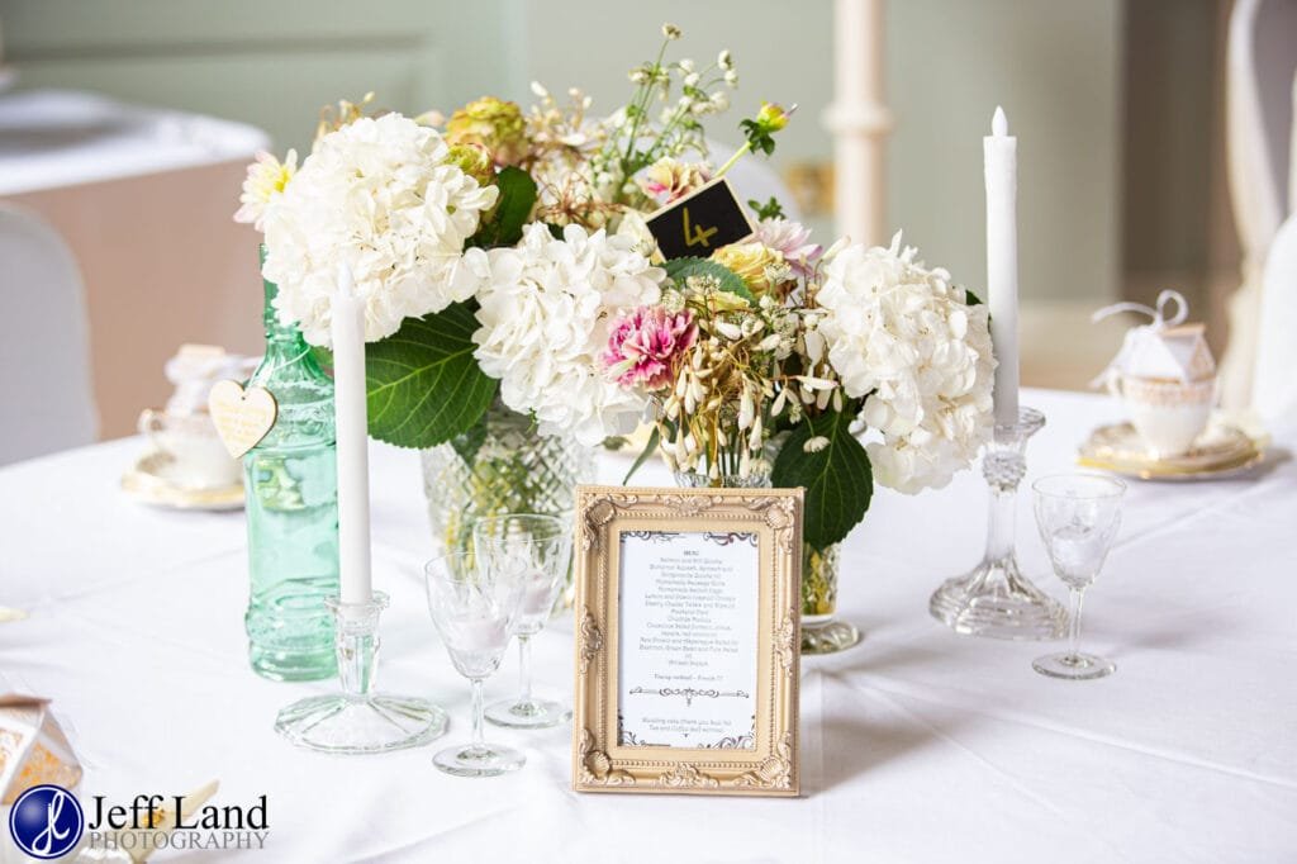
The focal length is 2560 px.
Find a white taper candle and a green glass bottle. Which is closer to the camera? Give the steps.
White taper candle: pixel (350, 441), depth ≈ 153.5 cm
Green glass bottle: pixel (290, 516), depth ≈ 170.0 cm
Comparison: 153.5 < 170.0
Answer: white taper candle
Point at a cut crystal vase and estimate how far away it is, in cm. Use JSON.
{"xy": [500, 476], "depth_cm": 174.5}
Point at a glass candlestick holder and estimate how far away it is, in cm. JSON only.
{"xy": [1001, 569], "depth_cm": 179.0}
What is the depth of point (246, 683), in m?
1.685
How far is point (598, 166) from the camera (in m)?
1.769
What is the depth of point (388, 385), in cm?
165.3
